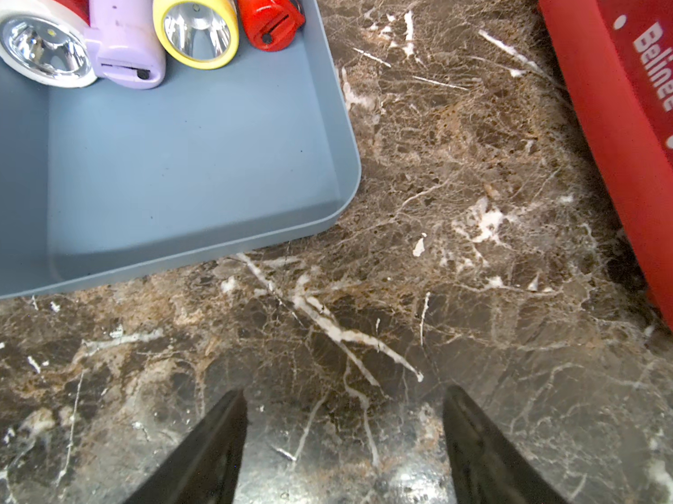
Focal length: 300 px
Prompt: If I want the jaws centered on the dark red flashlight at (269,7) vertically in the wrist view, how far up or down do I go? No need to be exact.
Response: 0.12 m up

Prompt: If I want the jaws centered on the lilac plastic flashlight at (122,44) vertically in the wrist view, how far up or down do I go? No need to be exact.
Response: 0.10 m up

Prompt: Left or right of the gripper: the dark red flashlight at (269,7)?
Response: left

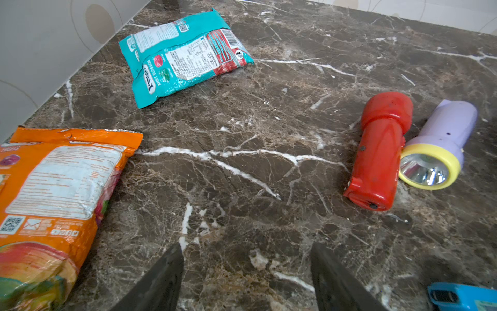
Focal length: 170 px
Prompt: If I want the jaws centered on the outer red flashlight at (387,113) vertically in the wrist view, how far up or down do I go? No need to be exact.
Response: 0.04 m up

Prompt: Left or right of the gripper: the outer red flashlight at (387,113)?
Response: right

